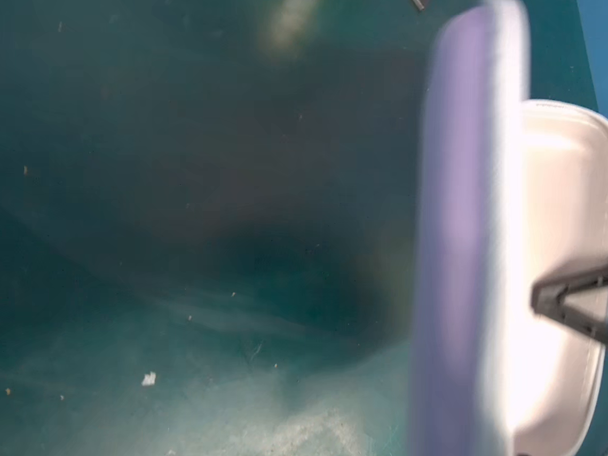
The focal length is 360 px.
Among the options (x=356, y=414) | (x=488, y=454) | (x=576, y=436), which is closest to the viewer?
(x=488, y=454)

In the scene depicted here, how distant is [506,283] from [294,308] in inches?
6.01

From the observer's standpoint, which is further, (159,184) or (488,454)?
(159,184)

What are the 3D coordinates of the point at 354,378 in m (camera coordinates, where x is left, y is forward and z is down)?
(-0.036, 0.242, 0.099)

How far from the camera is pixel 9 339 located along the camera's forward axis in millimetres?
171

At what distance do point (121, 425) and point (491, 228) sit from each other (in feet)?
0.620

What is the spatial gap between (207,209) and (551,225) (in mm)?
192

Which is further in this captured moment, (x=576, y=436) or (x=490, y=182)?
(x=576, y=436)

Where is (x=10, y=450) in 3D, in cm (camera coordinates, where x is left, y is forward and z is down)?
(12.4, 16.6, 8.9)

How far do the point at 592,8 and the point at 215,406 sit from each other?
0.687m

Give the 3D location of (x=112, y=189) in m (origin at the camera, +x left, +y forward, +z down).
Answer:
(0.094, 0.197, -0.017)

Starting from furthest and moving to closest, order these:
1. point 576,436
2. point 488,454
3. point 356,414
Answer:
1. point 356,414
2. point 576,436
3. point 488,454

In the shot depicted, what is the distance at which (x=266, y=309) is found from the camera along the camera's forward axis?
0.222 meters

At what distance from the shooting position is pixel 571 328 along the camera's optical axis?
0.168m

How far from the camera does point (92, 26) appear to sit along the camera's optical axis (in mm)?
204

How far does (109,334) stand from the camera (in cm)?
18.7

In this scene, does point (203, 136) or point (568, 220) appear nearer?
point (568, 220)

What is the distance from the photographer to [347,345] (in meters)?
0.243

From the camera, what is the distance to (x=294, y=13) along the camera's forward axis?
0.851ft

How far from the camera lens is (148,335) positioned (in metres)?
0.193

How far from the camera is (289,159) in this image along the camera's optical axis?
242 mm

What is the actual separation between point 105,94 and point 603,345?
11.12 inches

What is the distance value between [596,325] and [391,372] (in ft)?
0.449
